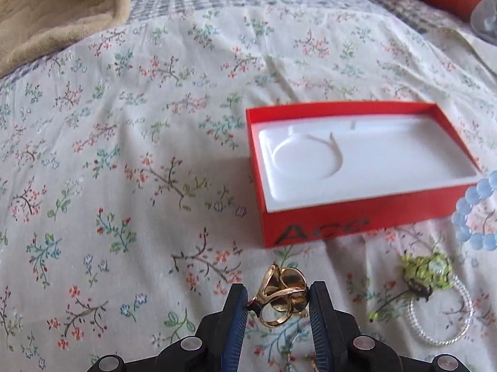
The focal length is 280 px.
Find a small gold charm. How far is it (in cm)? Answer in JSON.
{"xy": [283, 288], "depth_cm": 11.9}
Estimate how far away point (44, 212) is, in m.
0.197
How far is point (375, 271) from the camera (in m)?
0.198
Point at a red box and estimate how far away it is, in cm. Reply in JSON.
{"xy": [378, 125], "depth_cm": 21.7}
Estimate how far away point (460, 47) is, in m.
0.396
